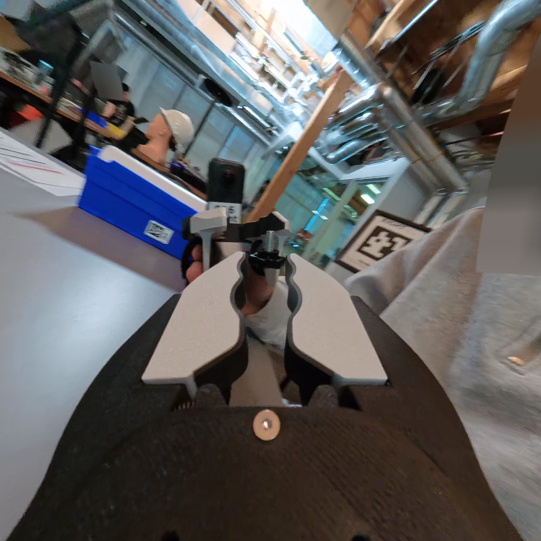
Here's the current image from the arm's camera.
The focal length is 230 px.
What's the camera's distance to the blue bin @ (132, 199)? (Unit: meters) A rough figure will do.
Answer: 0.39 m
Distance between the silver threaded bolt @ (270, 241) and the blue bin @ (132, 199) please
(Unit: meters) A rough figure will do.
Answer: 0.36 m
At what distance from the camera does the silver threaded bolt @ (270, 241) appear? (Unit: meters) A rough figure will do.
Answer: 0.14 m
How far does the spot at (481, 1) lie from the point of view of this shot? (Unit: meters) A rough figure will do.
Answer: 1.97 m
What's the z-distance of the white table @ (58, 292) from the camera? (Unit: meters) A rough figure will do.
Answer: 0.20 m
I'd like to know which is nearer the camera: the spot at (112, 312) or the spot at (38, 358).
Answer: the spot at (38, 358)
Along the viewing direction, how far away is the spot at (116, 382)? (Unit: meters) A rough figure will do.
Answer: 0.06 m
